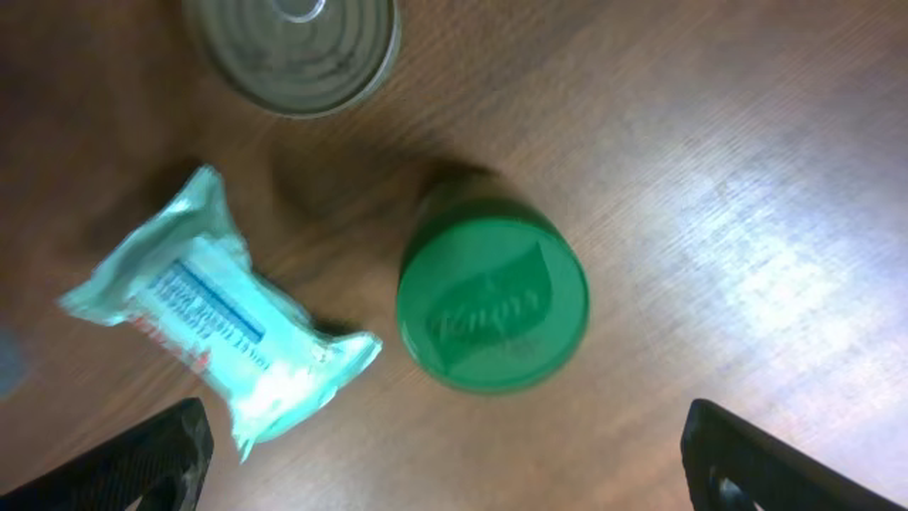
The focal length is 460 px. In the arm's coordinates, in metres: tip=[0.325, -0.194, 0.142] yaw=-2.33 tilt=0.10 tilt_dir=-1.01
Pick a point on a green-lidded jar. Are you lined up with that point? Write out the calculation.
Green-lidded jar: at (493, 293)
Spot straight below the gripper: (445, 299)
Error right in the picture ≈ 0.015 m
Error up in the picture ≈ 0.002 m
Picture right, in the arm's axes = (cos(yaw), sin(yaw)) = (cos(-2.33), sin(-2.33)) = (-0.688, -0.725)
Picture up, in the arm's axes = (-sin(yaw), cos(yaw)) = (0.725, -0.688)
Move = error right × picture right + error up × picture up = 0.015 × (-0.688, -0.725) + 0.002 × (0.725, -0.688) = (-0.009, -0.012) m
New position = tip + move = (0.325, -0.194) + (-0.009, -0.012) = (0.316, -0.206) m
Distance to move = √((-0.009)² + (-0.012)²) = 0.015 m
Lined up (within 0.02 m)? 0.015 < 0.02, so yes
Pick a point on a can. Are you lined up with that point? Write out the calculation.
Can: at (301, 54)
Spot straight below the gripper: (445, 299)
Error right in the picture ≈ -0.055 m
Error up in the picture ≈ 0.079 m
Picture right, in the arm's axes = (cos(yaw), sin(yaw)) = (cos(-2.33), sin(-2.33)) = (-0.688, -0.725)
Picture up, in the arm's axes = (-sin(yaw), cos(yaw)) = (0.725, -0.688)
Move = error right × picture right + error up × picture up = -0.055 × (-0.688, -0.725) + 0.079 × (0.725, -0.688) = (0.095, -0.014) m
New position = tip + move = (0.325, -0.194) + (0.095, -0.014) = (0.420, -0.208) m
Distance to move = √(0.095² + (-0.014)²) = 0.096 m
Lined up (within 0.02 m)? 0.096 ≥ 0.02, so no
